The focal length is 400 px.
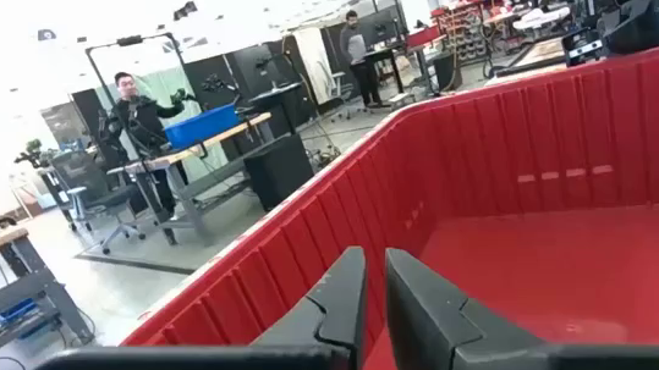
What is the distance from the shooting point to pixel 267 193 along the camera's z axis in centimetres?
388.2

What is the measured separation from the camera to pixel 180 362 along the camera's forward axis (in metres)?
0.035

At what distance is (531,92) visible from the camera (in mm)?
490

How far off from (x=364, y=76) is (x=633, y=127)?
5.710m

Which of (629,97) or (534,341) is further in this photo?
(629,97)

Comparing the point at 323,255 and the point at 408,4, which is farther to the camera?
the point at 408,4

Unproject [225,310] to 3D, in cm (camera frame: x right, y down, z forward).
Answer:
(-7.7, 9.3, 29.3)

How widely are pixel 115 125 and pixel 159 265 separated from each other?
1.362 metres

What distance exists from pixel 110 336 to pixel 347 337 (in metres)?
3.134

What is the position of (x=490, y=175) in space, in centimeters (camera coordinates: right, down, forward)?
(23.2, -1.4, 56.1)

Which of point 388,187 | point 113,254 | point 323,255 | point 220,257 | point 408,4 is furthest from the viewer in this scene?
point 408,4

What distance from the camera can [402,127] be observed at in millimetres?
589

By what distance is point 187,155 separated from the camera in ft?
11.423

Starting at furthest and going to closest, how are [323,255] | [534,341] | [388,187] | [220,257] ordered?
1. [388,187]
2. [323,255]
3. [220,257]
4. [534,341]

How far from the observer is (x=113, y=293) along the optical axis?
3317mm

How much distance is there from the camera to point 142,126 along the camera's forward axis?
11.990ft

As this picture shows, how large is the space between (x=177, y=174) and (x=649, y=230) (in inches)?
142.13

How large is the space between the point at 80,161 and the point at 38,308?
2516 mm

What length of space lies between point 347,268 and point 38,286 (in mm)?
3074

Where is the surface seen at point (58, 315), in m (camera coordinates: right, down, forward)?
(-1.869, 0.903, 2.744)

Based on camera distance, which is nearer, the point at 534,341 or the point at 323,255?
the point at 534,341

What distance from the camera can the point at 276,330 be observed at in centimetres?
6.1

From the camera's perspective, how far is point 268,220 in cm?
35.4
